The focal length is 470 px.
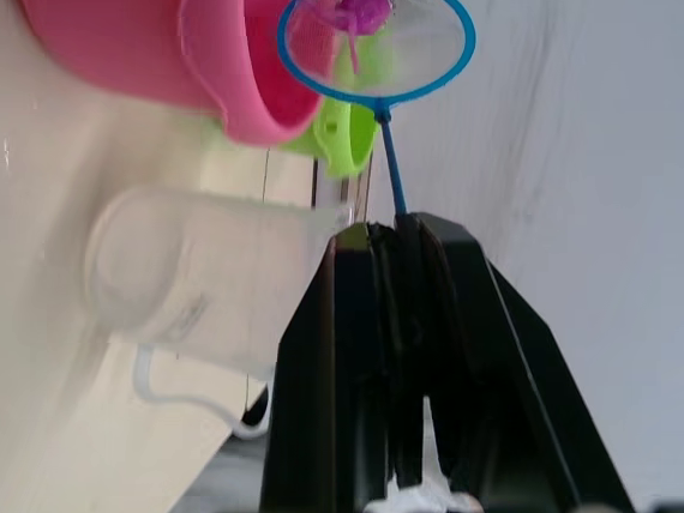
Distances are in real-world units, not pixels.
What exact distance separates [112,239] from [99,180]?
0.101 ft

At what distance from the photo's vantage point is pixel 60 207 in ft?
0.71

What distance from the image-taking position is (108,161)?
23.5 centimetres

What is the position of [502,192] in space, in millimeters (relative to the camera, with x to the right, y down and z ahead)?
(250, -100, 723)

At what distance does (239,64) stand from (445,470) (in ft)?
0.43

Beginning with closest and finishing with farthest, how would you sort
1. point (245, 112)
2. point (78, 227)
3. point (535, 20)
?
point (245, 112) → point (78, 227) → point (535, 20)

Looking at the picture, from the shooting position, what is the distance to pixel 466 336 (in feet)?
0.20

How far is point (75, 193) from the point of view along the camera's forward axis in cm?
22.1

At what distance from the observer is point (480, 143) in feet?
2.35

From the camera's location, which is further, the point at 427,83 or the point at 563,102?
the point at 563,102

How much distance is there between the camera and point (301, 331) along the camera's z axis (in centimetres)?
6.6

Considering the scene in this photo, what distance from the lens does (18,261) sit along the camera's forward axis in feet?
0.66

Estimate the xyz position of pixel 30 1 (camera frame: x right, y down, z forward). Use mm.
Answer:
(-108, -88, 161)

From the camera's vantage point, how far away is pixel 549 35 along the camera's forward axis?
2.123 feet

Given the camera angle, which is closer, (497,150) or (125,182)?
(125,182)

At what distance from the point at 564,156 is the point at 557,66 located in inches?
5.06

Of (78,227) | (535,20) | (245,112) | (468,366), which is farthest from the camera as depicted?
(535,20)

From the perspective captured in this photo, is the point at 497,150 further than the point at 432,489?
Yes

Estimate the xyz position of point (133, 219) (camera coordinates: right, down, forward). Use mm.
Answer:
(-108, -19, 246)

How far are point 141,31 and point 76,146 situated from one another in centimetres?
8.7

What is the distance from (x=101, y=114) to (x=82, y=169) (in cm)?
2.8

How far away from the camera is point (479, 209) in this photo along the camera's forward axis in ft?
2.42

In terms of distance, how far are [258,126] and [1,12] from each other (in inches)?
3.69
